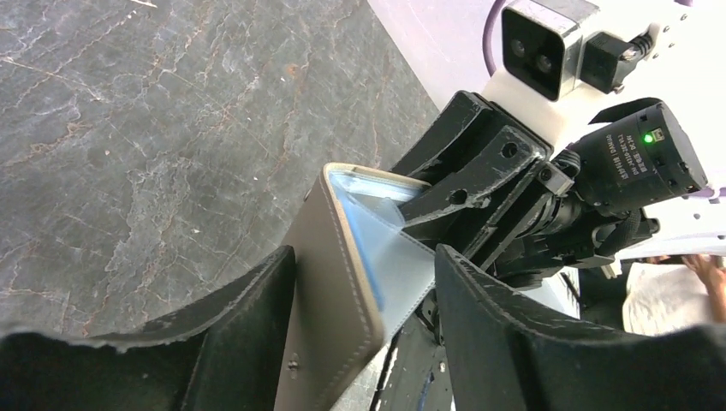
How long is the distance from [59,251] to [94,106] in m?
0.098

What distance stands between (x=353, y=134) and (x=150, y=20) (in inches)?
8.94

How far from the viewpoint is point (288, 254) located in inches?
5.26

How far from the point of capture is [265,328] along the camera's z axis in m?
0.105

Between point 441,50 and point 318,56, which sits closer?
point 318,56

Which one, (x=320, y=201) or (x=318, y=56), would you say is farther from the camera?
(x=318, y=56)

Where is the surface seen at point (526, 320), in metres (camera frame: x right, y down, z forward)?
(0.032, 0.023, 0.074)

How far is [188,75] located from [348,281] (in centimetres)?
27.2

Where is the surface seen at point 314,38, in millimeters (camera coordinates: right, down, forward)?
(-65, -202, 441)

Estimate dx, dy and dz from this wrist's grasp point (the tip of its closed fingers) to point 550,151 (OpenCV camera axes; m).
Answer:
(0.090, -0.046, 0.031)

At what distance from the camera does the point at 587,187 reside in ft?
0.773

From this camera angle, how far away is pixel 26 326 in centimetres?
18.9

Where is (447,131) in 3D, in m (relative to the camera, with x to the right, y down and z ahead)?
(0.042, -0.041, 0.200)

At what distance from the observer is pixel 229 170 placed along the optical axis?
304 mm

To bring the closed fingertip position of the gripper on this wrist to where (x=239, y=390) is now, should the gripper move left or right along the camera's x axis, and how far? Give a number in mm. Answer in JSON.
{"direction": "left", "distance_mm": 27}

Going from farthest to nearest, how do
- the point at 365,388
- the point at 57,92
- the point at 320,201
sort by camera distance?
the point at 365,388
the point at 57,92
the point at 320,201

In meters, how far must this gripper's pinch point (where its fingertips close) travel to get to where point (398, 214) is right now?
0.042

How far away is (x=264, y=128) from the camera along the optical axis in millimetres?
345

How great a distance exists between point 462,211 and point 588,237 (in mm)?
142

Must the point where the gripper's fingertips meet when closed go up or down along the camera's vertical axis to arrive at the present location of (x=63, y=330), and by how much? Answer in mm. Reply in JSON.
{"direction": "down", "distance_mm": 49}

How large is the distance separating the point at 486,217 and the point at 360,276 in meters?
0.112

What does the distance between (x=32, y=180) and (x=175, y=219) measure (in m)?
0.079

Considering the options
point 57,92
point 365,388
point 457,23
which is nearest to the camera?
point 57,92

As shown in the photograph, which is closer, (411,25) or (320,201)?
(320,201)

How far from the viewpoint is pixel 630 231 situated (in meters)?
0.284

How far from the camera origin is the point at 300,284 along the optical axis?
0.438ft

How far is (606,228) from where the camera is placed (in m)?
0.287
